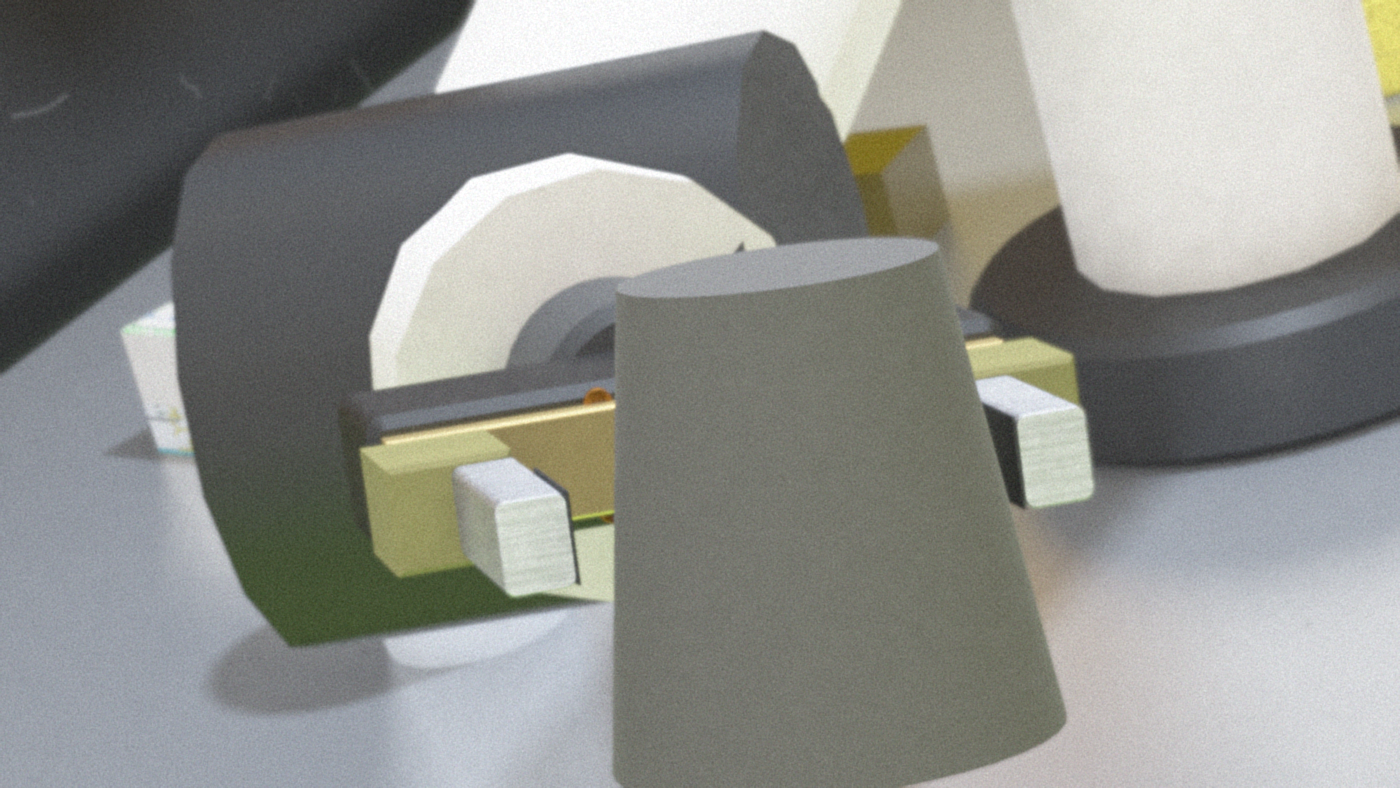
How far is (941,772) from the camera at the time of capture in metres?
0.816

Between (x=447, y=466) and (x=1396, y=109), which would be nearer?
(x=447, y=466)

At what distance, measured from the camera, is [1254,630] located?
1178 mm

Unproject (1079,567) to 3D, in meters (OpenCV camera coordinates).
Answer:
(0.090, 0.041, 1.237)

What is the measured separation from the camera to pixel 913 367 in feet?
2.687

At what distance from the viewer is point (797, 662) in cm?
81.3

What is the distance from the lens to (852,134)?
4.904 ft

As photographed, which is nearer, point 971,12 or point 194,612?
point 194,612

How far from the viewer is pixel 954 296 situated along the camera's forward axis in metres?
1.433

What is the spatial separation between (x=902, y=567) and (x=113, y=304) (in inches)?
33.03

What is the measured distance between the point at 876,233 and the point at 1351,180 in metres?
0.212

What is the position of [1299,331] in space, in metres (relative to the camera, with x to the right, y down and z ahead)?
(0.144, -0.015, 1.255)

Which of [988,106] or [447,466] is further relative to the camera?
[988,106]

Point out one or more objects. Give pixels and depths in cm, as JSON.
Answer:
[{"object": "cup", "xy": [813, 530], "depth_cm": 81.2}]

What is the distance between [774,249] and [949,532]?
2.59 inches

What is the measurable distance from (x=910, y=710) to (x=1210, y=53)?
0.475m

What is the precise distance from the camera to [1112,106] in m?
1.274

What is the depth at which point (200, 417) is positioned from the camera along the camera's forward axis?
1031 millimetres
